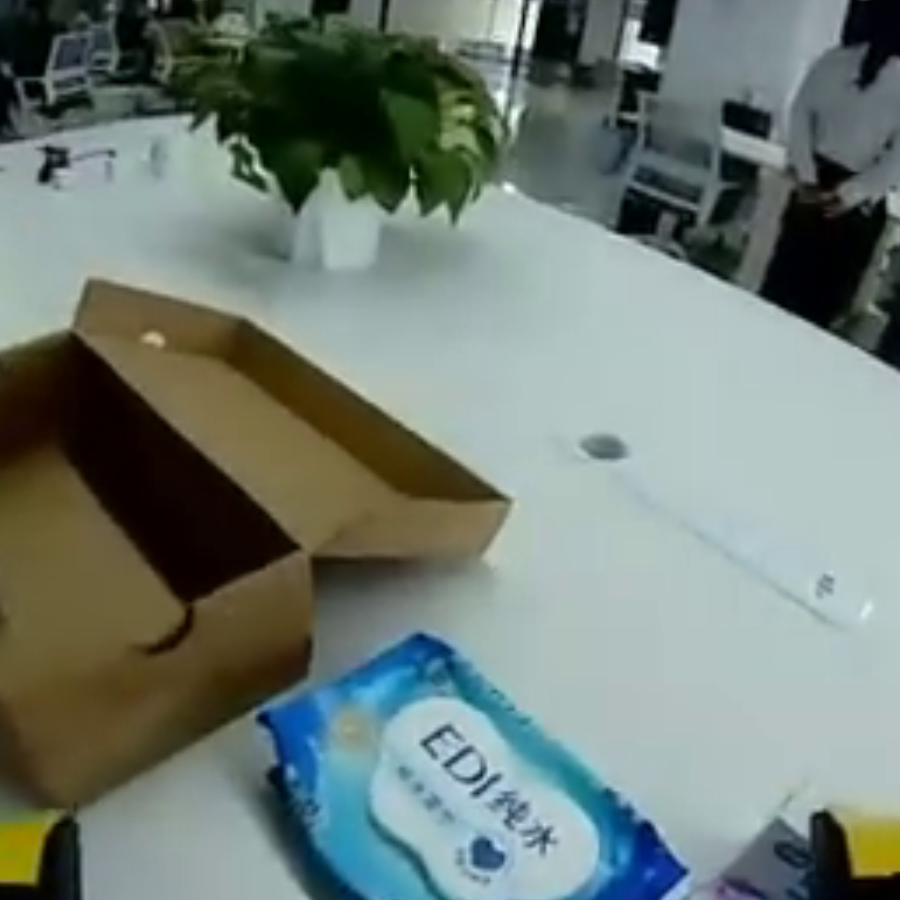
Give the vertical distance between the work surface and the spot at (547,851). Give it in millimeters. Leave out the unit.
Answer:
34
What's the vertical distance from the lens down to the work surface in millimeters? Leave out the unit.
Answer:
313
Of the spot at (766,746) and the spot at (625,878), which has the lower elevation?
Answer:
spot at (766,746)
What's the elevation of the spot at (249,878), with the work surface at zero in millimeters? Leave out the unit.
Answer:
0
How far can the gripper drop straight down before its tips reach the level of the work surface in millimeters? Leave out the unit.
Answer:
194
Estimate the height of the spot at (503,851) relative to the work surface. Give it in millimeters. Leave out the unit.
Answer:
35
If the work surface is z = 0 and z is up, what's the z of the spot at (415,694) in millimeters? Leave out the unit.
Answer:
41
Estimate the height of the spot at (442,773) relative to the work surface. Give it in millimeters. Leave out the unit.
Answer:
38
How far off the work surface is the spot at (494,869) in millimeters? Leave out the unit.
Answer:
35
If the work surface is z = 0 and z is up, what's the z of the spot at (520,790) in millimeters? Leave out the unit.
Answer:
37
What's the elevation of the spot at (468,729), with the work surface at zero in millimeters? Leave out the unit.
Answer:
39
